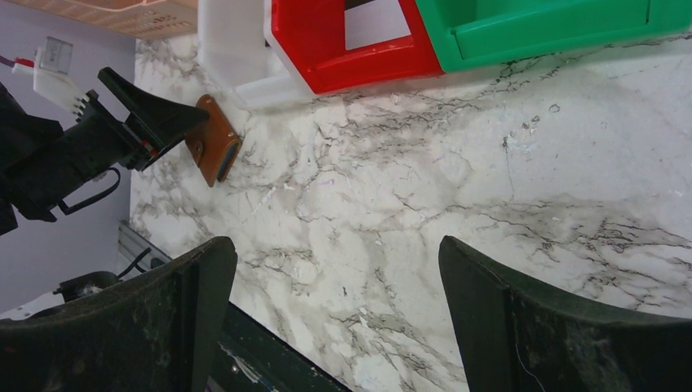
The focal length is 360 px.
After turning this image 90 degrees to the left, is the green bin near <484, 32> in the top or bottom half? Answer: top
Which direction, right or left, would a camera pan that heads away from the brown card holder near <212, 142>? Answer: right
Suppose you stand behind the camera facing the same way. Which shoulder, right or left, is the brown card holder near <212, 142> farther from? Answer: right
